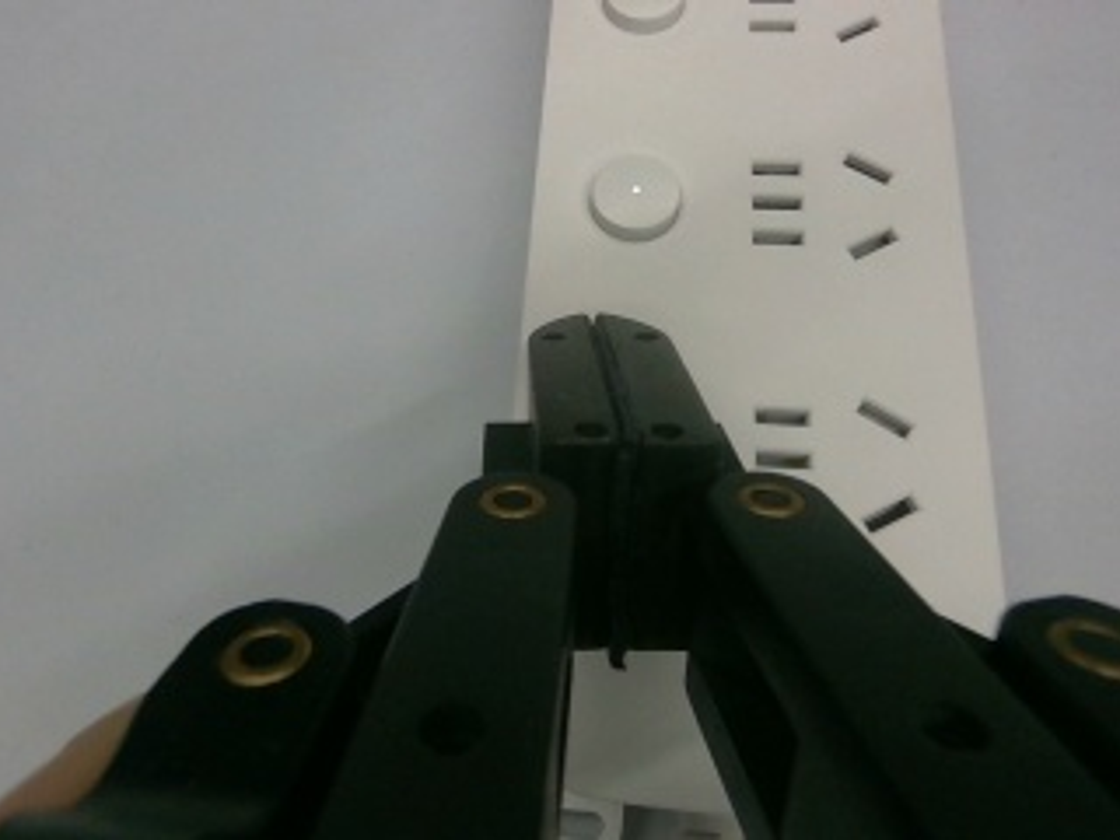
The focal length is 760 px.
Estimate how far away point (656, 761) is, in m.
0.088
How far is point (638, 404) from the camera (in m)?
0.085
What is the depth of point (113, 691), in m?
0.137
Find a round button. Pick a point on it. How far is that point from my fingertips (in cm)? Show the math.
Where the fingertips would meet: pixel (607, 433), depth ≈ 11.2 cm
Round button: pixel (635, 194), depth ≈ 12.4 cm
Forward = object depth - fingertip depth = 12.4 - 11.2 = 1.2 cm
Right of the fingertips ≈ 0.6 cm
Down from the fingertips ≈ -3.9 cm
Distance = √(forward² + right² + down²) = √(1.2² + 0.6² + (-3.9)²) = 4.1 cm
